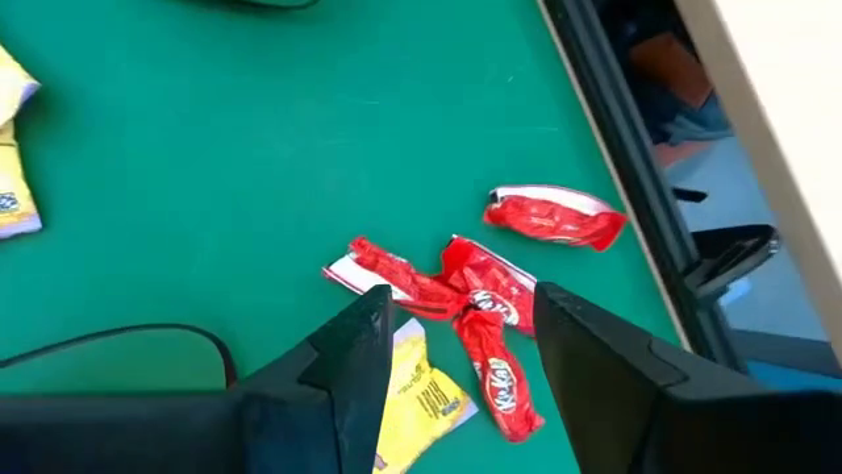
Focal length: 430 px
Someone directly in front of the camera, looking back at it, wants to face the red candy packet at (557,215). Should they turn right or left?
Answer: left
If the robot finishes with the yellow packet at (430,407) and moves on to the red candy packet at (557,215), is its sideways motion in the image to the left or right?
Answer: right
